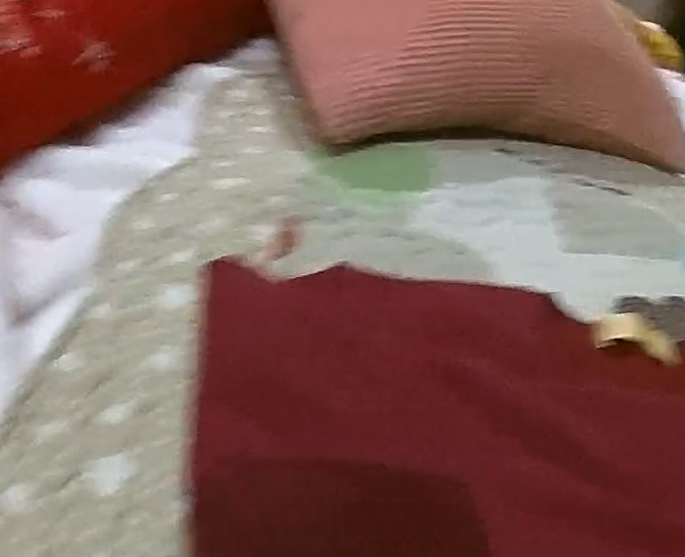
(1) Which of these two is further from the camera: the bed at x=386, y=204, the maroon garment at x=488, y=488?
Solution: the bed
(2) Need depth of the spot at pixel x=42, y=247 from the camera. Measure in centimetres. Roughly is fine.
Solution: 29 centimetres
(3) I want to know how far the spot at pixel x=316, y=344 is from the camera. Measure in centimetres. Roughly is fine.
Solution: 24 centimetres
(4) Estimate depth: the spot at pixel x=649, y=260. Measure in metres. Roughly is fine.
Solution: 0.39 metres
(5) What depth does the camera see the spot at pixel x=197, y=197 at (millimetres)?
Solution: 336 millimetres
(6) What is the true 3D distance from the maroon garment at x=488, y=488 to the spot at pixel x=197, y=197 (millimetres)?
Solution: 219 millimetres
